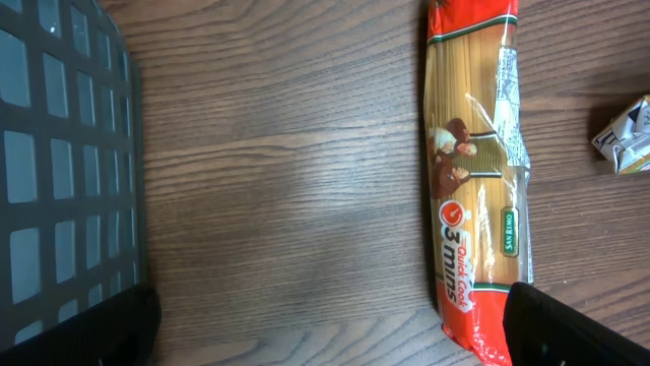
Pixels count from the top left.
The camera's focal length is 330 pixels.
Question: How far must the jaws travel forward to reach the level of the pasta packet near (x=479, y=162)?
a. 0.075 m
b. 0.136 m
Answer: b

